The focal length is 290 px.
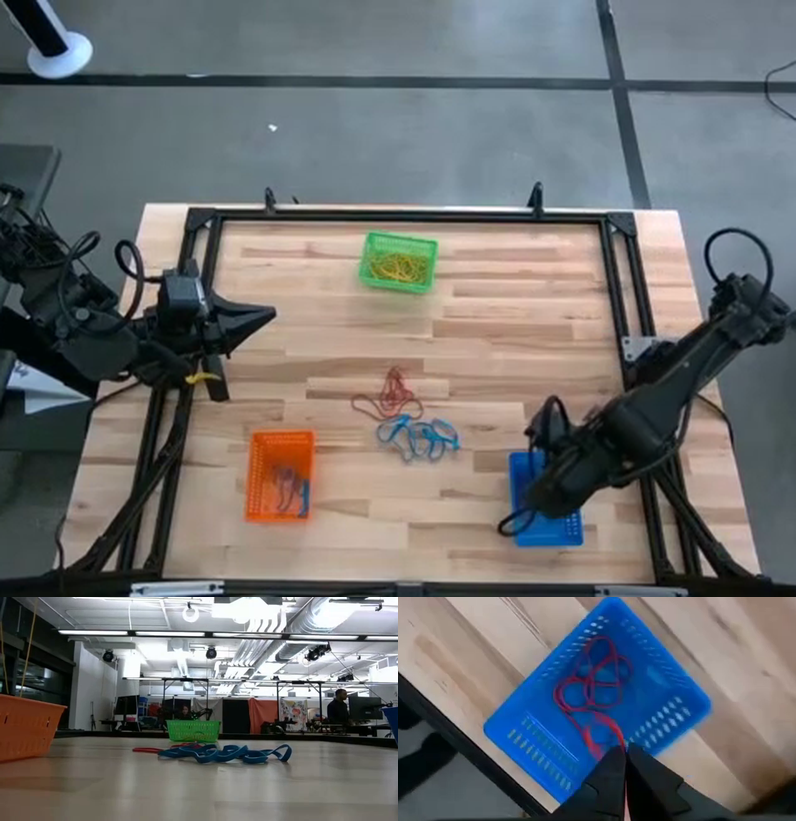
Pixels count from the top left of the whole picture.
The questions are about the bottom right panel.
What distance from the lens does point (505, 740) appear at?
0.24 m

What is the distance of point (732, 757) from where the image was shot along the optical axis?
0.944 feet

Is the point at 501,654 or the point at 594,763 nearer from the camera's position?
the point at 501,654

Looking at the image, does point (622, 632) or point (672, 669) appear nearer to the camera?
point (672, 669)

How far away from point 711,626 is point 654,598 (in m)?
0.06

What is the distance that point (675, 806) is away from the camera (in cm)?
6.2

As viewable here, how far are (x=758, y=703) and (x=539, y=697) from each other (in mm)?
210

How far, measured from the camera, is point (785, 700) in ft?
0.87

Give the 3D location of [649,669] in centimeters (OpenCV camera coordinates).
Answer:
(4.9, -3.7, 26.7)

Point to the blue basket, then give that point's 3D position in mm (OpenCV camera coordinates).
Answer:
(534, 739), at (-60, 29, 274)

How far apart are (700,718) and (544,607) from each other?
167 mm

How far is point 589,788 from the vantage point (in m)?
0.07

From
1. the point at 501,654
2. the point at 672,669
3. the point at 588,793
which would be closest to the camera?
the point at 588,793

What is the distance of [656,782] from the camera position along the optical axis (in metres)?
0.07

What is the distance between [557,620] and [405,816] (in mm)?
1463

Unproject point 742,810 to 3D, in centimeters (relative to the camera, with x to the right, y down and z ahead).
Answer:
(15.8, 11.0, 30.5)

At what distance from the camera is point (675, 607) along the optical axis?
0.25 metres

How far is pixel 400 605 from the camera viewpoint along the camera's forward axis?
274 millimetres
